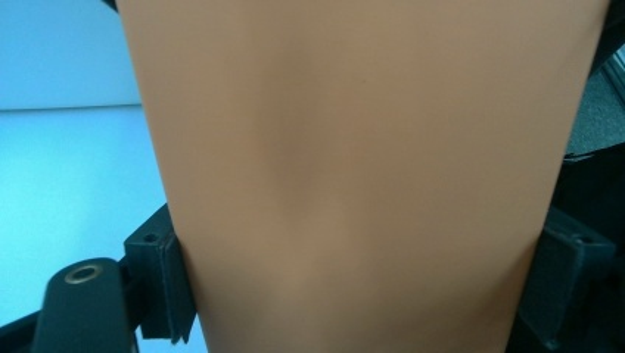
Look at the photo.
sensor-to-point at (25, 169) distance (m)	0.215
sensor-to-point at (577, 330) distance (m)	0.064
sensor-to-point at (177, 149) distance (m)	0.056
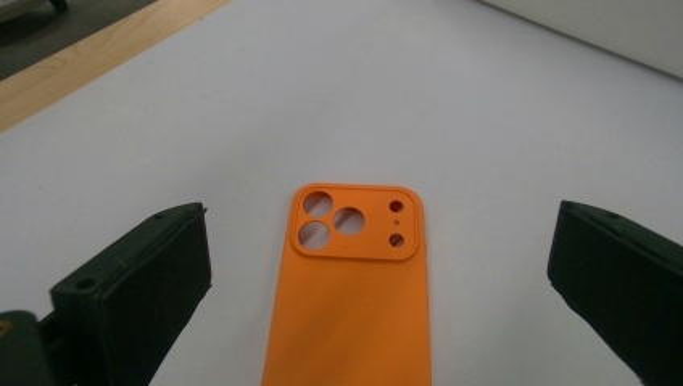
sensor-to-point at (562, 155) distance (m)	0.224
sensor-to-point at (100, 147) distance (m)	0.241
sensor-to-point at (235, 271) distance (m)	0.193
